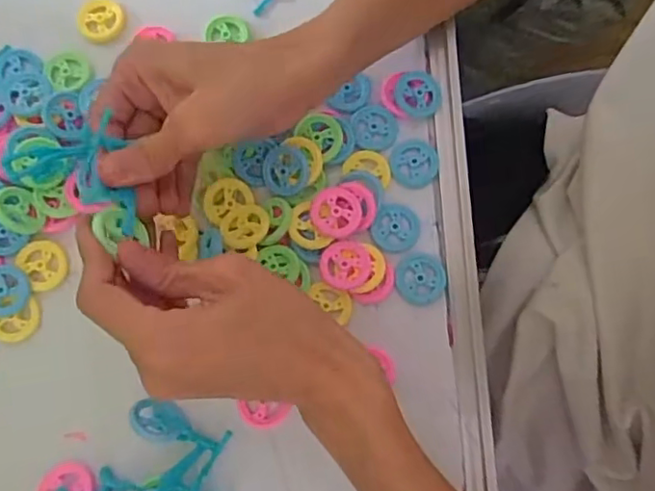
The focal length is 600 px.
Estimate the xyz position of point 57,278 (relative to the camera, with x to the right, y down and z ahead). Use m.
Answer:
(-0.160, 0.020, 0.356)

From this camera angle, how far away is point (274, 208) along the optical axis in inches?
14.16

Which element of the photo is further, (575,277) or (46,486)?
(575,277)

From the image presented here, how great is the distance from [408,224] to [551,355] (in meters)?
0.153

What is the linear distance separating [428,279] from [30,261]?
0.235 metres

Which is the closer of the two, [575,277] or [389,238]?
[389,238]

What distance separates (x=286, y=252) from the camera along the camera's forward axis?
351 mm

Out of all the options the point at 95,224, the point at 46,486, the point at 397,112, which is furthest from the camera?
the point at 397,112

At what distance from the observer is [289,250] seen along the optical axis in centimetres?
35.0

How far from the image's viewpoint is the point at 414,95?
1.223ft

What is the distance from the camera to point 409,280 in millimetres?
354

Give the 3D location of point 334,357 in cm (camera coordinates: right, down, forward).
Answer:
(0.3, 5.0, 26.8)

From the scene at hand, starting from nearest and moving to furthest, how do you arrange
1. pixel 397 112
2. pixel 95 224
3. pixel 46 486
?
pixel 95 224
pixel 46 486
pixel 397 112

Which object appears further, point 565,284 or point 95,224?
point 565,284

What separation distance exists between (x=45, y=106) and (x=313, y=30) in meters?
0.174

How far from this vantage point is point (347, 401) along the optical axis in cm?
27.0

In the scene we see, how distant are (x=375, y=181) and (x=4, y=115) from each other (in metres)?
0.229

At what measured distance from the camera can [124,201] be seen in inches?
11.68

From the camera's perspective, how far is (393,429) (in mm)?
269

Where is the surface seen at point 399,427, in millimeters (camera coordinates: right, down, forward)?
(33, 83, 271)

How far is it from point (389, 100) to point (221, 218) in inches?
5.11

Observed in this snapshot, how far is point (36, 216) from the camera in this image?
354 millimetres

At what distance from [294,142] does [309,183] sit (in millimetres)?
26
